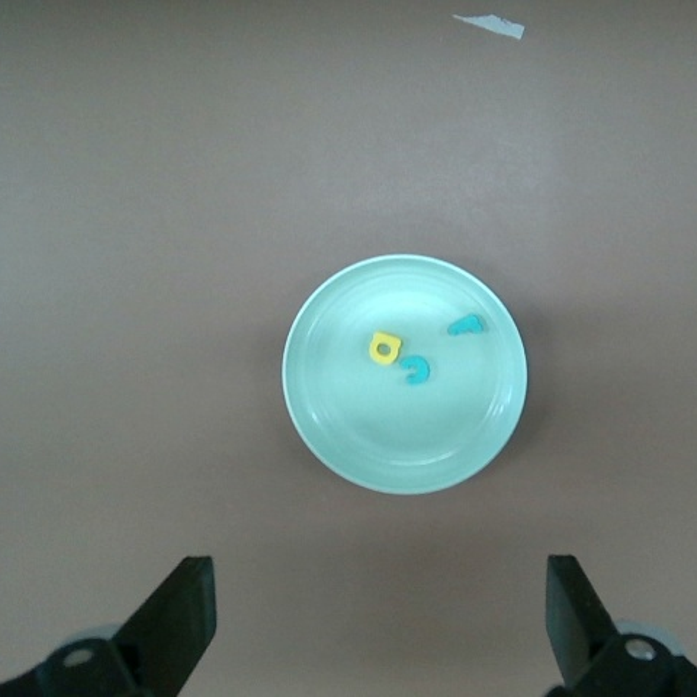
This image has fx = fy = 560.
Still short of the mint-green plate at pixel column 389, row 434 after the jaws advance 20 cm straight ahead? yes
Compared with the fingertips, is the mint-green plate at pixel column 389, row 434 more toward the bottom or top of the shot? top
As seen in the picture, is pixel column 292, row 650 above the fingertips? no
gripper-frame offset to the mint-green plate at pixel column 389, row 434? 1.5 cm to the left, 3.4 cm down and 31.7 cm forward
